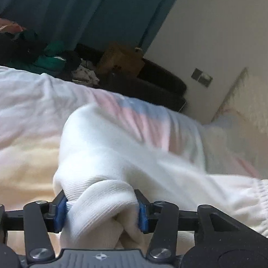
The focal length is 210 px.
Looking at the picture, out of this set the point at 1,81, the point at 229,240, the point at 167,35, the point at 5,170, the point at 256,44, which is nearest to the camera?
the point at 229,240

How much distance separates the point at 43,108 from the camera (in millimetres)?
308

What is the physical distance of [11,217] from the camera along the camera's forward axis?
80 millimetres

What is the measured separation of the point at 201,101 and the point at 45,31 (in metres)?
1.151

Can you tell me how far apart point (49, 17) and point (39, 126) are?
124.5 centimetres

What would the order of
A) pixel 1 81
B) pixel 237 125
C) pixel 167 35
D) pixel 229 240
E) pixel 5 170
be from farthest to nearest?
pixel 167 35 > pixel 237 125 > pixel 1 81 > pixel 5 170 > pixel 229 240

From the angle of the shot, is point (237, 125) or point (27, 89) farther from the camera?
point (237, 125)

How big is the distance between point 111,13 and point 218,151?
1295 millimetres

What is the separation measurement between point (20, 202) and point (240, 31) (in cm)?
150.7

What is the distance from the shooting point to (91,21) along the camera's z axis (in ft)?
4.378

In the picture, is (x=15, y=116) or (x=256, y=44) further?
(x=256, y=44)

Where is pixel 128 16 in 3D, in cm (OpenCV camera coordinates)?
(-0.9, -93.7, 147.2)

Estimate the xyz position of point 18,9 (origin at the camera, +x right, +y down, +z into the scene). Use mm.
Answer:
(-696, -812, 991)

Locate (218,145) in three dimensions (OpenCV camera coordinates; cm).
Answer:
(30.0, 3.9, 69.0)

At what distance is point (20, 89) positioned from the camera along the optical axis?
1.023 ft

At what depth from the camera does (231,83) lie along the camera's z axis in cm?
120.2

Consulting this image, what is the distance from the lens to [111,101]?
487 mm

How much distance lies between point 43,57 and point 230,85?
42.96 inches

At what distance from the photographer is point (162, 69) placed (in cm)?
153.5

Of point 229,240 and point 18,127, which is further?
point 18,127

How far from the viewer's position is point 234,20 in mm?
1181

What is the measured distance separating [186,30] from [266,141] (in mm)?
1051

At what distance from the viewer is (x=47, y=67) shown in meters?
0.827
